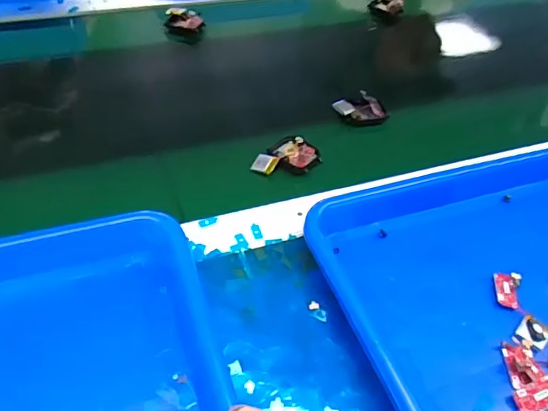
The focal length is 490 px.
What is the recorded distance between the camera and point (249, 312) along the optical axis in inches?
13.61

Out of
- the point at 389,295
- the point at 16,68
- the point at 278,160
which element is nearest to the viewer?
the point at 389,295

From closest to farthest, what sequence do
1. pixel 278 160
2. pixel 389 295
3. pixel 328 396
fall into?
pixel 328 396, pixel 389 295, pixel 278 160

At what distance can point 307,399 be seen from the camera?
0.305 meters

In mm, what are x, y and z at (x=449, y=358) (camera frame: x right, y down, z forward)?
(116, 102, 323)

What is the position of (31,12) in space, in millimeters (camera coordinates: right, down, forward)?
(-314, -251, 632)

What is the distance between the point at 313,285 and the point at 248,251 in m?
0.058

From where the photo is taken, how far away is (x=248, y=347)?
324mm

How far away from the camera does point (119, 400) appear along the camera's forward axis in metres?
0.347

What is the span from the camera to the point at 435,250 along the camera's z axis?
0.392 m

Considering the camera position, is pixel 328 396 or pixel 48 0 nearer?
pixel 328 396

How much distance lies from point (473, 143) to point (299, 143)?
109.1 centimetres

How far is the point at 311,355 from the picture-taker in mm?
329

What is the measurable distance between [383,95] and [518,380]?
1.068 metres

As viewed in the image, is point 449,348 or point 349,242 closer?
point 449,348

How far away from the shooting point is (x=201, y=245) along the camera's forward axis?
38.2 centimetres

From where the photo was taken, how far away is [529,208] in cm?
43.2

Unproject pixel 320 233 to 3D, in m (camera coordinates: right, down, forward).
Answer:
(0.035, 0.021, 0.364)

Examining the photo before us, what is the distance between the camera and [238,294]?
35.4 centimetres

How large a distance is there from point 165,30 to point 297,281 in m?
0.415

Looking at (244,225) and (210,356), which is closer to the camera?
(210,356)

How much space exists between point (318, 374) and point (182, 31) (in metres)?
0.477

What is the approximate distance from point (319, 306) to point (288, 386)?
66 mm
